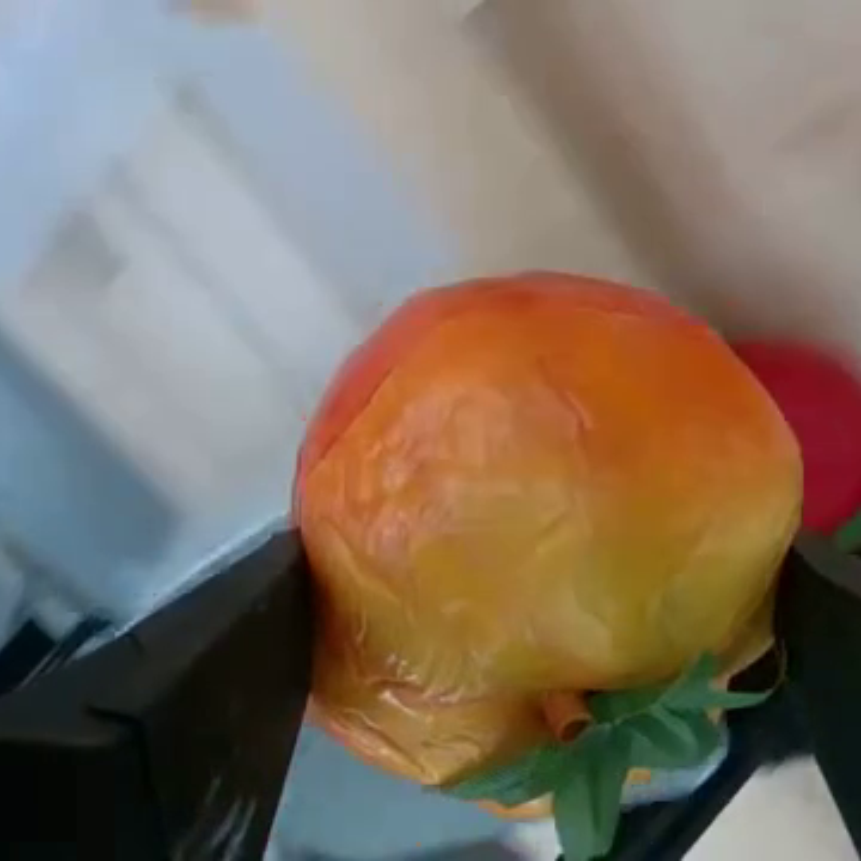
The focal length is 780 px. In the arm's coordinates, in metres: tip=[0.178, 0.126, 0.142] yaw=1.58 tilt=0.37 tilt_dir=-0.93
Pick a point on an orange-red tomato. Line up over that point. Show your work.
Orange-red tomato: at (546, 527)
Spot straight below the gripper: (545, 568)
Gap right in the picture: about 0.002 m
Gap up in the picture: about 0.019 m
Picture right, in the arm's axes = (cos(yaw), sin(yaw)) = (cos(1.58), sin(1.58)) = (-0.009, 1.000)
Picture up, in the arm's axes = (-sin(yaw), cos(yaw)) = (-1.000, -0.009)
Move = gap right * picture right + gap up * picture up = 0.002 * (-0.009, 1.000) + 0.019 * (-1.000, -0.009) = (-0.019, 0.002) m
Target = tip + move = (0.178, 0.126) + (-0.019, 0.002) = (0.159, 0.128) m
Distance to move = sqrt((-0.019)^2 + 0.002^2) = 0.019 m
Lined up before the move (within 0.02 m)? 0.019 < 0.02, so yes
